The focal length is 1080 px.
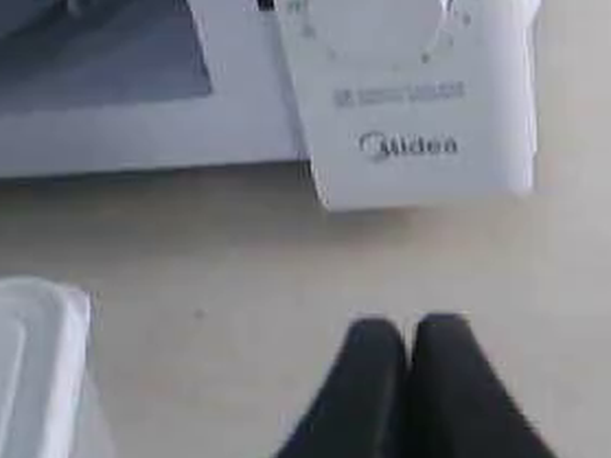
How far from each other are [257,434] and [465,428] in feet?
0.911

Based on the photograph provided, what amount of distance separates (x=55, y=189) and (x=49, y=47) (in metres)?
0.063

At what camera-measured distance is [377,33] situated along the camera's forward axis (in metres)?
0.346

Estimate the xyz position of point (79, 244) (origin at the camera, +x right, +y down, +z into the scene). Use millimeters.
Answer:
(-92, 5, 461)

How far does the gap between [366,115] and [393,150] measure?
18 millimetres

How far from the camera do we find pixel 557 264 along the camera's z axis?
39.3cm

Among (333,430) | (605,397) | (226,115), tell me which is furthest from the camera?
(226,115)

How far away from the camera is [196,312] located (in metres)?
0.415

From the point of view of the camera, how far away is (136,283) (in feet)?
1.427

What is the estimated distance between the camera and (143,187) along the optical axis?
0.483 metres

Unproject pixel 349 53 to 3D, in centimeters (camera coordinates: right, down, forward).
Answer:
(1.4, -5.8, 35.4)

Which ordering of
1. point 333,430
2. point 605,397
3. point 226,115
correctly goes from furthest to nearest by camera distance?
point 226,115, point 605,397, point 333,430

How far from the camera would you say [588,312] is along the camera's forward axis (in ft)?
1.222

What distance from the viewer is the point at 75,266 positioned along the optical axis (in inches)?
17.76

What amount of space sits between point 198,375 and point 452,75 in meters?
0.137

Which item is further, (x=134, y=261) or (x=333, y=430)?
(x=134, y=261)

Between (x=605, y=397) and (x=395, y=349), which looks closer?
(x=395, y=349)

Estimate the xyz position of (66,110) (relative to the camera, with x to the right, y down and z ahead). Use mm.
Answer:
(-95, -48, 444)

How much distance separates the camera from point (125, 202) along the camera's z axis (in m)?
0.477

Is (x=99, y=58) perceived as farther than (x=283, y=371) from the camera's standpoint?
Yes

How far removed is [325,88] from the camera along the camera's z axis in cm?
37.4

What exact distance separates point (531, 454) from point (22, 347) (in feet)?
0.854

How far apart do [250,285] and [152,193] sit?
0.273 feet
